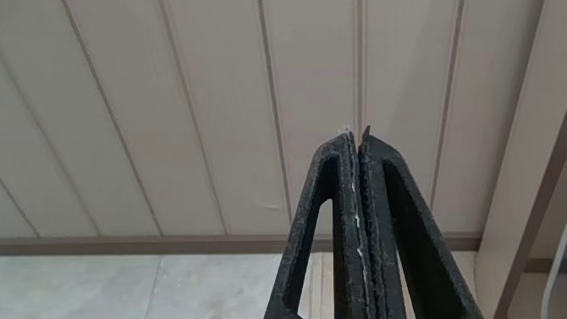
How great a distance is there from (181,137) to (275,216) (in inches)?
8.37

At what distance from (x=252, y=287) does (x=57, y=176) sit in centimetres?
35.5

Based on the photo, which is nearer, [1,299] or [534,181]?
[534,181]

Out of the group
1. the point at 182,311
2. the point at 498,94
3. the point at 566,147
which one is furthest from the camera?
the point at 182,311

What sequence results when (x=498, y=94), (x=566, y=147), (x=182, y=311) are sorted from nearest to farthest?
1. (x=566, y=147)
2. (x=498, y=94)
3. (x=182, y=311)

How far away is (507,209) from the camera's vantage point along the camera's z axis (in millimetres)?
743

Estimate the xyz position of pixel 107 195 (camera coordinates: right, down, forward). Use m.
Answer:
(-0.278, 0.059, 0.886)

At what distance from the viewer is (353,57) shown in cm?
67.8

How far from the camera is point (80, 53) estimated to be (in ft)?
2.284

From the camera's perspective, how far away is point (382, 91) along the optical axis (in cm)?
71.0

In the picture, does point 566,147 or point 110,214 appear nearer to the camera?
point 566,147

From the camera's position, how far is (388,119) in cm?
74.5

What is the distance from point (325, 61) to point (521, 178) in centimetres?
28.8

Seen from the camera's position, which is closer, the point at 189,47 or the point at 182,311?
the point at 189,47

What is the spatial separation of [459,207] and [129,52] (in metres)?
0.539

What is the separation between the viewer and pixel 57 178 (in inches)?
33.98

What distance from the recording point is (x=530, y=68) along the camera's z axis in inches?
25.37

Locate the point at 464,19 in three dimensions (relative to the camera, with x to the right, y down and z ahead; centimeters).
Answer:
(21.0, -16.1, 63.1)

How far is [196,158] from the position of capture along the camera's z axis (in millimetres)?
819

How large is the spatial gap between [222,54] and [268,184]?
0.237 metres

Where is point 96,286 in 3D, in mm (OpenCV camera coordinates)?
(-312, 213, 927)

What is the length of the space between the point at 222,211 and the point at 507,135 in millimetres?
449

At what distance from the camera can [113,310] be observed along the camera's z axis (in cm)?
89.5
